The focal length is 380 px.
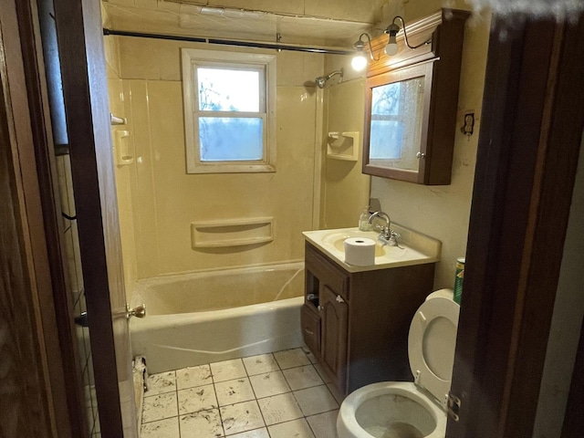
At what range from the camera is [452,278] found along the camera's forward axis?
187 cm

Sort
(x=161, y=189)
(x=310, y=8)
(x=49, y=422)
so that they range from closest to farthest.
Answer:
(x=49, y=422) < (x=310, y=8) < (x=161, y=189)

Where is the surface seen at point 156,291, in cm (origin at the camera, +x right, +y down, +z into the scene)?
(-104, 56, 291)

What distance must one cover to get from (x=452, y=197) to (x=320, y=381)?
4.32 ft

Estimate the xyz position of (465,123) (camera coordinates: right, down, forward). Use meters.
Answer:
(0.79, -0.43, 1.72)

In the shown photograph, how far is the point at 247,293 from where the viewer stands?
3197mm

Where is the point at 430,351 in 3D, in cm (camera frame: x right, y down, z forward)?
(61, 59, 168)

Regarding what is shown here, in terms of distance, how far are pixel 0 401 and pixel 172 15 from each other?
2.33 m

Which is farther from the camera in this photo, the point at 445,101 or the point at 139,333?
the point at 139,333

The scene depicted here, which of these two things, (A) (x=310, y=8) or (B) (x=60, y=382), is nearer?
(B) (x=60, y=382)

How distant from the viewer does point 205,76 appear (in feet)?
9.41

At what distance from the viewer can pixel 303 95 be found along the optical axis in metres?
3.08

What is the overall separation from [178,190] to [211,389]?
1481mm

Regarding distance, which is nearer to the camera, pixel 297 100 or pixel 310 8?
pixel 310 8

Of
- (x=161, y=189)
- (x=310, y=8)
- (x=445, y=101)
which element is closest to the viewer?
(x=445, y=101)

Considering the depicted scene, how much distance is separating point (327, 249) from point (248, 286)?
1.35m

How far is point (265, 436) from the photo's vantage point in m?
1.86

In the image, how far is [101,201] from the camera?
80cm

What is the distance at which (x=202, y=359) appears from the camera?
96.3 inches

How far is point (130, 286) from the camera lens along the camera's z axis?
2672 mm

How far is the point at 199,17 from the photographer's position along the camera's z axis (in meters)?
2.37

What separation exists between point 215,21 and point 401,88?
1310 mm

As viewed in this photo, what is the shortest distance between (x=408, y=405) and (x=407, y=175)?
1.08 m
